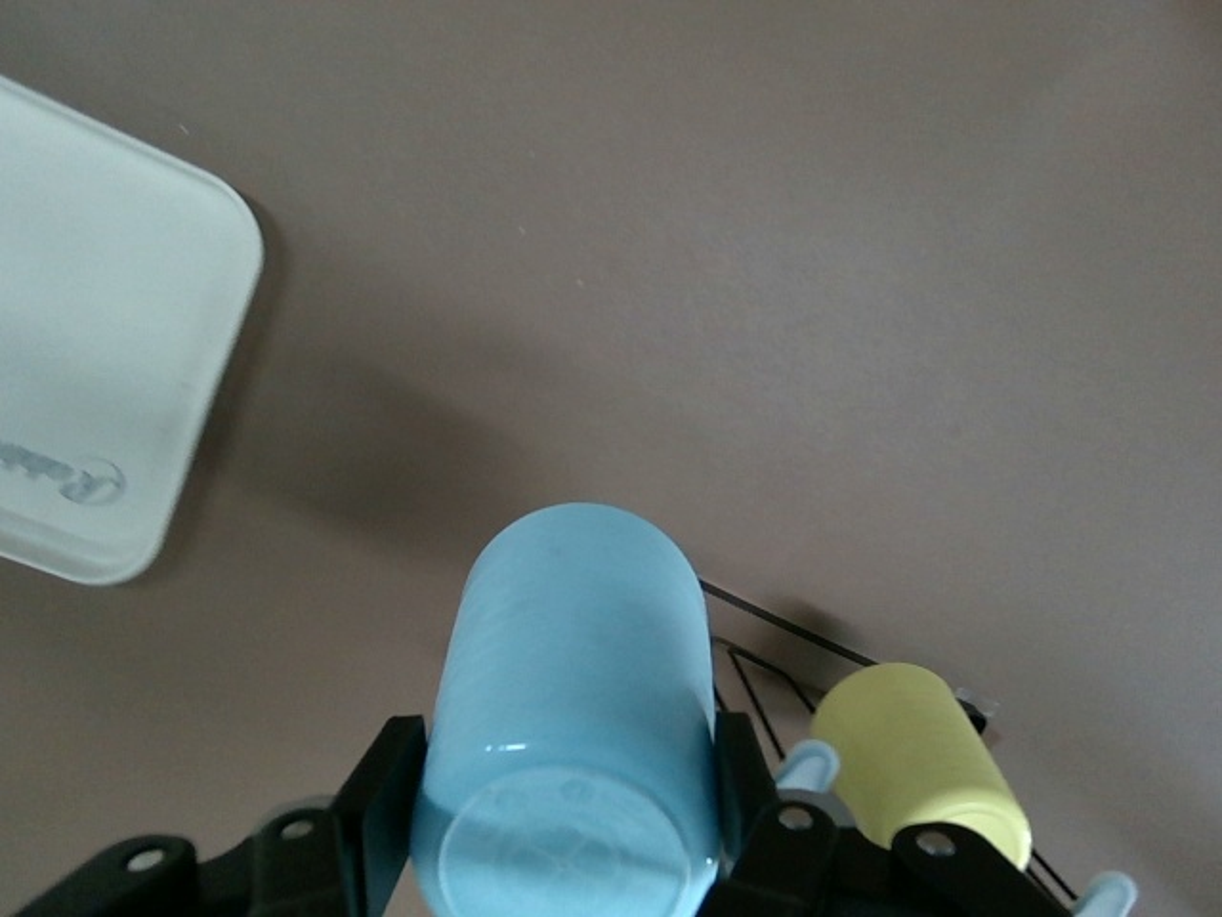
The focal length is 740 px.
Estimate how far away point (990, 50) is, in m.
0.370
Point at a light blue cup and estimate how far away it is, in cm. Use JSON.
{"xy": [566, 803], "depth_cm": 12.1}
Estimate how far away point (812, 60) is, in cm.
36.5
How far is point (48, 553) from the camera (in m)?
0.386
